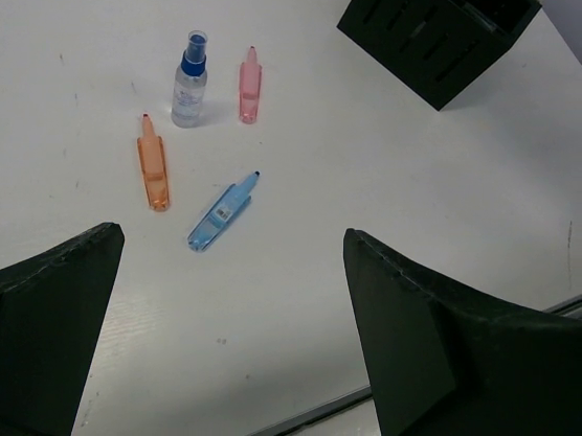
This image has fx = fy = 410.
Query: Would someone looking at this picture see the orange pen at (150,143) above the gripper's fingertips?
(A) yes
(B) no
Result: (A)
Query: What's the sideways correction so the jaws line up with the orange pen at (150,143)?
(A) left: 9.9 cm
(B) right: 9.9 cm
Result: (A)
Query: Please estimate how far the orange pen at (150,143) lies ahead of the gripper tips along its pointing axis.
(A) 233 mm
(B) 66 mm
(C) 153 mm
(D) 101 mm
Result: (A)
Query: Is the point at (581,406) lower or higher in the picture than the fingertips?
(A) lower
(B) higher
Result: (A)
